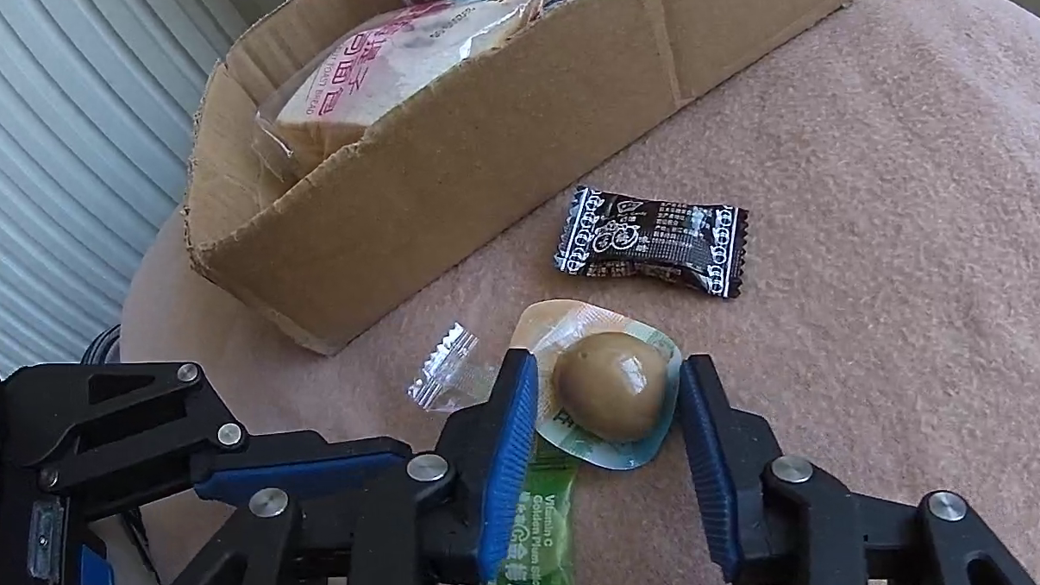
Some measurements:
compared to the pink cloth at x=1012, y=290, the cardboard box at x=328, y=254 is more to the left in this shot.
Since the pink cloth at x=1012, y=290 won't move, the black candy packet must go to the right in the image to meet it.
